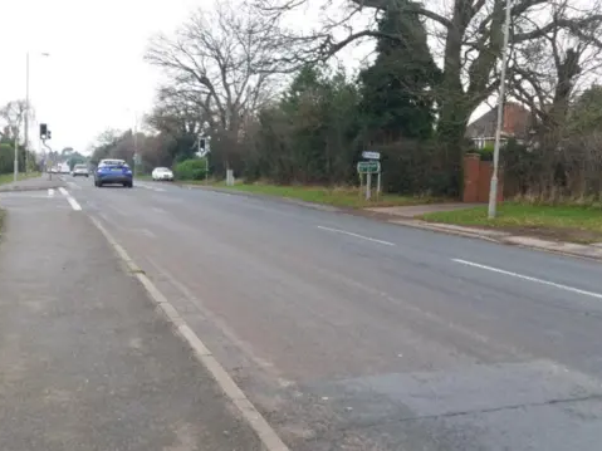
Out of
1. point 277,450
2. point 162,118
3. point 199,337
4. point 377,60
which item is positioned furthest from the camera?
point 162,118

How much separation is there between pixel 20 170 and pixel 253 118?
85.7 ft

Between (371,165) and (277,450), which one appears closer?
(277,450)

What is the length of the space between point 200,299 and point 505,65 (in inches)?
669

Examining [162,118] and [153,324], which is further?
[162,118]

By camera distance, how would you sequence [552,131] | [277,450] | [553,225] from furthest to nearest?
[552,131], [553,225], [277,450]

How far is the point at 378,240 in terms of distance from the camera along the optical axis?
16.8 meters

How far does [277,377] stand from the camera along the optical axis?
580 cm

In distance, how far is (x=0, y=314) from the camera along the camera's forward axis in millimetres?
7655

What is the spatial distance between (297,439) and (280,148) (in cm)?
4254

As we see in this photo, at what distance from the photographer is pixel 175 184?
57641 mm

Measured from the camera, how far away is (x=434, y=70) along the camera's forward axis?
3117 centimetres

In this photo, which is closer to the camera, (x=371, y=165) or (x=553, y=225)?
(x=553, y=225)

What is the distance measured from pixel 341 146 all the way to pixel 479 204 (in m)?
10.7

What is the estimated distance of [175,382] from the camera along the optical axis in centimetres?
554

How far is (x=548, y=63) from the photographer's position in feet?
87.9

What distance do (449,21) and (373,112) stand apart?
5895mm

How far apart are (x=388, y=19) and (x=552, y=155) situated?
33.3 ft

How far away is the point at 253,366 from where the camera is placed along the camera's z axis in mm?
6109

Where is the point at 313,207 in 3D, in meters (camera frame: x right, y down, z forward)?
(0.52, -0.73, 29.90)

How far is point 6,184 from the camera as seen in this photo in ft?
133

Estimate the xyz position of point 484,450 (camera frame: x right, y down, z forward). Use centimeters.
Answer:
(111, 136, 435)

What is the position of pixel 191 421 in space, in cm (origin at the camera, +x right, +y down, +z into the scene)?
(-71, 128, 473)
